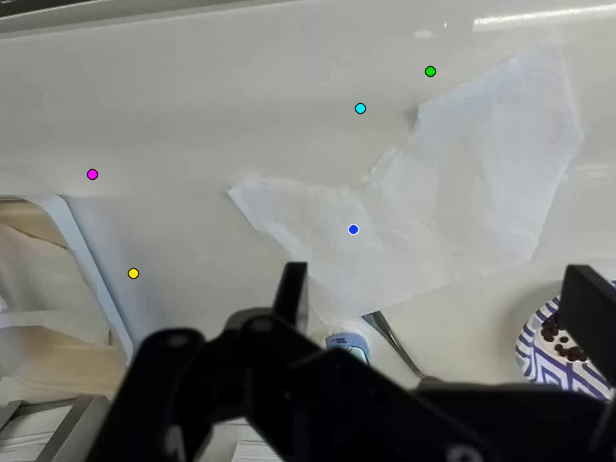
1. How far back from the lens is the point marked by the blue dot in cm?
41.6
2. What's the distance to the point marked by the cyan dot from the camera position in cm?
35.7
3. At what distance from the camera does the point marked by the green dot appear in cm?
33.5
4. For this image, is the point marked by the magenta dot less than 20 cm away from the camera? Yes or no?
No.
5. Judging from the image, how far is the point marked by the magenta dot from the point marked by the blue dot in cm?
23.4
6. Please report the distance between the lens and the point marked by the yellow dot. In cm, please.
48.5
